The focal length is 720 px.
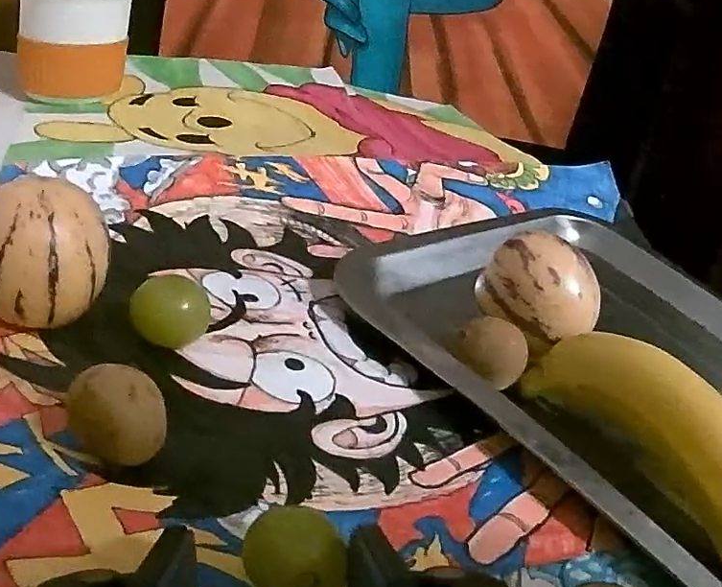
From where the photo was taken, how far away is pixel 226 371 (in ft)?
0.779

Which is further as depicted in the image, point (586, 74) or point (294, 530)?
point (586, 74)

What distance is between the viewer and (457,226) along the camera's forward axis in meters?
0.359

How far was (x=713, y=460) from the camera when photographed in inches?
8.08

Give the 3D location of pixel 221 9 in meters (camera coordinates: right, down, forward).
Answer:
(-0.153, -0.335, 0.772)

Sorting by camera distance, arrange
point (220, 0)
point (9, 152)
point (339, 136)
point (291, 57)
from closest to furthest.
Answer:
1. point (9, 152)
2. point (339, 136)
3. point (220, 0)
4. point (291, 57)

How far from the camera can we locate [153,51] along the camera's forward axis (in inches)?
30.46

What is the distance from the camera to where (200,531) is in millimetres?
172

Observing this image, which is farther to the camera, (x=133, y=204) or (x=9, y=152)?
(x=9, y=152)

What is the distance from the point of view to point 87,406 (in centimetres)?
17.9

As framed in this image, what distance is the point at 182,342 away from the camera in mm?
237

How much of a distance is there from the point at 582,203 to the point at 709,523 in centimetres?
27.3

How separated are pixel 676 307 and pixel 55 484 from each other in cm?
32.5

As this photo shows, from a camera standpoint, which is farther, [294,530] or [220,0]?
[220,0]

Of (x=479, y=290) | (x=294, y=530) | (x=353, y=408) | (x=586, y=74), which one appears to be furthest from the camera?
(x=586, y=74)

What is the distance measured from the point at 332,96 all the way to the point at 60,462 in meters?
0.451

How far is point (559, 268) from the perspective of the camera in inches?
10.39

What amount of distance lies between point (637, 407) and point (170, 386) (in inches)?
6.18

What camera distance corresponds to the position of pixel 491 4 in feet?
2.869

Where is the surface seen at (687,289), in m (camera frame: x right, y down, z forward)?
(0.182, -0.007, 0.366)

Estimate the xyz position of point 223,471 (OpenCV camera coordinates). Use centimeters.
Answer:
(-3.9, 5.0, 19.5)

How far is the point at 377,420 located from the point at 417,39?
0.736 metres

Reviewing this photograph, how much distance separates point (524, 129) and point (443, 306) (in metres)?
0.757
